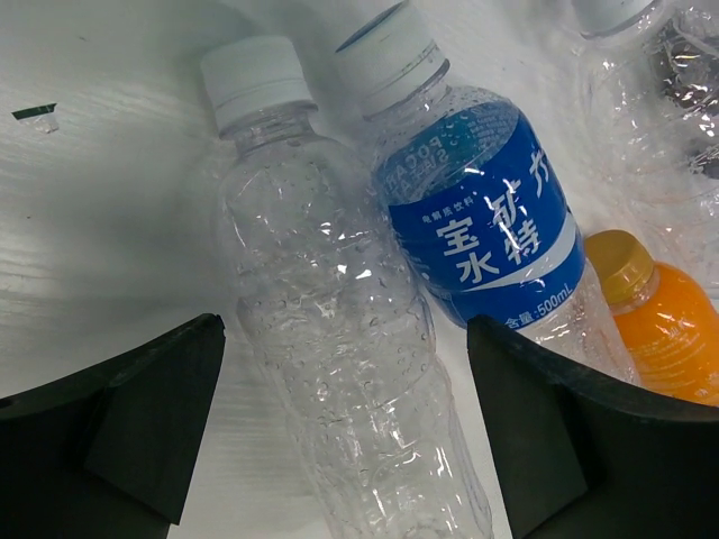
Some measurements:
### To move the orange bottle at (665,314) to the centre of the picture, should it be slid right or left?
Left

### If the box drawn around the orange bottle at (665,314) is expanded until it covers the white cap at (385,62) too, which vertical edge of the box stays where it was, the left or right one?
Right

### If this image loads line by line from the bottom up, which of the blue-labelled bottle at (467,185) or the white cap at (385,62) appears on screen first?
The blue-labelled bottle

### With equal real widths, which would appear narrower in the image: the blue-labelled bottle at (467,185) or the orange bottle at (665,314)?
The orange bottle

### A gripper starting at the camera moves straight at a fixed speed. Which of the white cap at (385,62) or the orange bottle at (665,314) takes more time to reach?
The orange bottle

